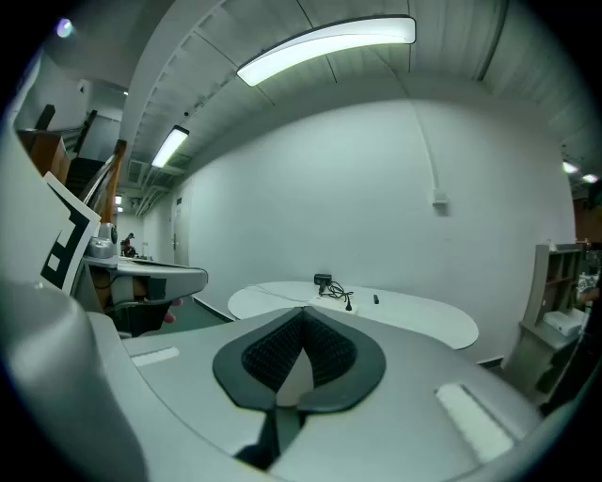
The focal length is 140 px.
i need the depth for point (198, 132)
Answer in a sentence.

From the viewpoint of this photo, point (198, 132) is 64.7 inches away.

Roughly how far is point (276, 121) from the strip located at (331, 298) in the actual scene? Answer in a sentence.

The 3D distance between point (276, 121) and the strip located at (331, 298) comes to 67.2 inches.

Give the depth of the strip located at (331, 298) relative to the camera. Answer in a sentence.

The z-distance from the camera to the strip located at (331, 298) is 27.7 inches.

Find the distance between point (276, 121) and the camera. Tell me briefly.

The image puts point (276, 121) at a depth of 49.1 inches.

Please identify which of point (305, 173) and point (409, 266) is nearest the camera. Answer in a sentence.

Of point (305, 173) and point (409, 266), the one in front from the camera's view is point (409, 266).

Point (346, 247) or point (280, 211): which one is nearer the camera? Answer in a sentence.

Measured from the camera, the closer of point (346, 247) and point (280, 211) is point (346, 247).

